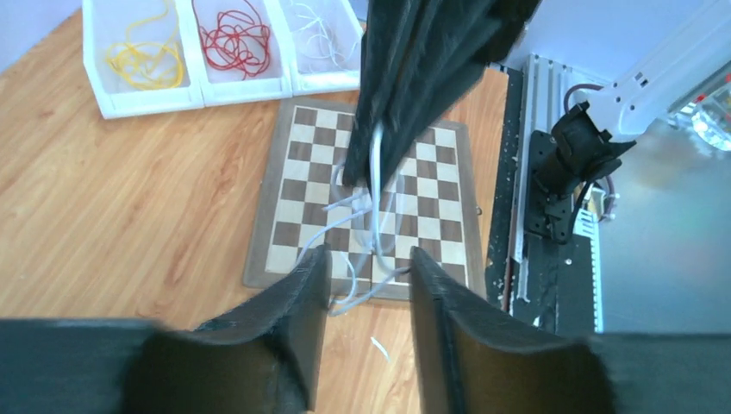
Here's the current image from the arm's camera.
Question: Distance the end effector must still advance to come level with the chessboard at (x=434, y=209)? Say it as you would aloud.
Answer: Twenty-four centimetres.

Question: What's the sideways correction so the jaws line up with the chessboard at (x=434, y=209)? Say it as you would aloud.
Answer: Right eight centimetres.

